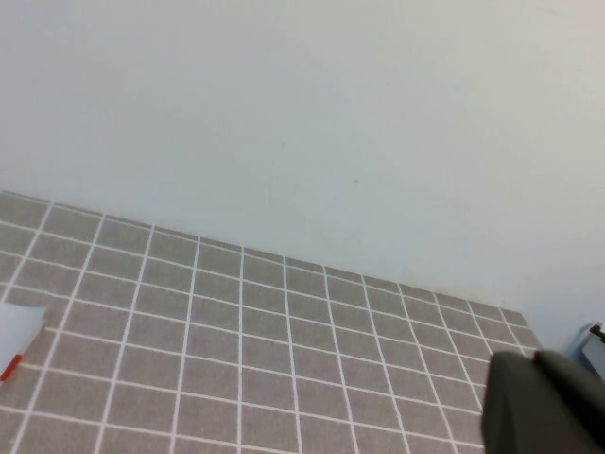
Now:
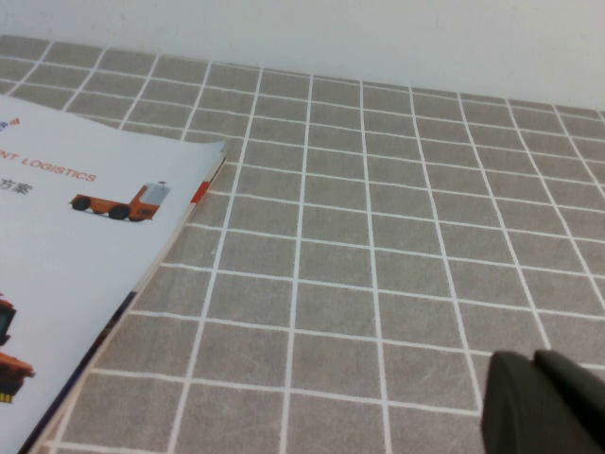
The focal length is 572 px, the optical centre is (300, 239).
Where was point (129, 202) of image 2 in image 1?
out of view
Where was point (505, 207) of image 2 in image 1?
[301, 388]
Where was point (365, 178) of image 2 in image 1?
[183, 350]
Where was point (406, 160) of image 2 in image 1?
[225, 330]
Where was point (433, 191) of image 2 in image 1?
[243, 368]
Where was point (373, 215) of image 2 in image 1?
[182, 395]
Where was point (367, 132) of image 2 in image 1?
[194, 296]
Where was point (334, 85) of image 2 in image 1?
[172, 239]
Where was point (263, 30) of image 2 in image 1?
[109, 183]
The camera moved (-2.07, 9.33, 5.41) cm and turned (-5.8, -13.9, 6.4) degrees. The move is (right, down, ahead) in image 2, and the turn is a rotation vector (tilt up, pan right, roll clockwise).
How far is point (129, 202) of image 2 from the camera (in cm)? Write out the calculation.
In image 1: out of view, so can't triangulate
Depth ≈ 37.3 cm
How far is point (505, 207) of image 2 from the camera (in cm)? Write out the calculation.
In image 1: (301, 388)
Lens distortion: small
Corrected for the turn = (301, 388) rotated by (5.8, 13.9, -6.4) degrees = (455, 322)
Disparity in y = 322 - 207 = 115 px
Pixels from centre = 322 - 239 = 83 px
Depth = (focal length · move down - pixels from centre · move ahead) / disparity = (572 · 9.33 - 83 · 5.41) / 115 = (5336.76 - 449.03) / 115 = 4887.73 / 115 = 42.5 cm
